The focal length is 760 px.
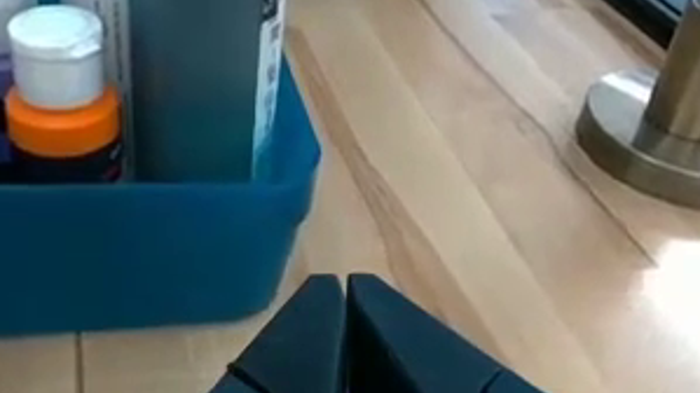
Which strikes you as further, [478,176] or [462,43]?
[462,43]

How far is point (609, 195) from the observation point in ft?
1.189

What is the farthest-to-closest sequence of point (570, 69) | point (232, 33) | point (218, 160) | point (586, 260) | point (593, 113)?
point (570, 69) > point (593, 113) > point (586, 260) > point (218, 160) > point (232, 33)

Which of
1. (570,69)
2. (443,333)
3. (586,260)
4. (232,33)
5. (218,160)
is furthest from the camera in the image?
(570,69)

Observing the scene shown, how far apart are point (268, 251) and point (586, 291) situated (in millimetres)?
136

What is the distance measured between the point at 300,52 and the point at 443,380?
37.4cm

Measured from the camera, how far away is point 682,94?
365 millimetres

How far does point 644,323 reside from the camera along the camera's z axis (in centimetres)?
29.8

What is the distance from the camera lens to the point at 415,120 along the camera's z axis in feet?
1.285

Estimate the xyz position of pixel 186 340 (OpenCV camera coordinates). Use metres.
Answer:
(-0.057, 0.049, 0.258)

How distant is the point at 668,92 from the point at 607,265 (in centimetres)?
10.2

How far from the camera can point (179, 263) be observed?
23.7 centimetres

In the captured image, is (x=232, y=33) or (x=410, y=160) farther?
(x=410, y=160)

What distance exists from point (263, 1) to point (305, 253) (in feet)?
0.373

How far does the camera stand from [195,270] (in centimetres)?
24.0

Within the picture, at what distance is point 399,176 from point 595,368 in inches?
4.73

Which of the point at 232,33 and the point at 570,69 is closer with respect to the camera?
the point at 232,33

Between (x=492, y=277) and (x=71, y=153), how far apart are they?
0.555 feet

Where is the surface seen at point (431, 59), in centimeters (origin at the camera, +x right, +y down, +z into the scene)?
(4.6, -7.9, 44.6)

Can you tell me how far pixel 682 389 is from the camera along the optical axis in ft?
0.902

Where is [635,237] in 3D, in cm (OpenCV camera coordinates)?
(12.2, 1.8, 34.1)

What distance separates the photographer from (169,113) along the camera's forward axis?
0.780 ft

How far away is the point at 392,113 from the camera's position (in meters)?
0.393
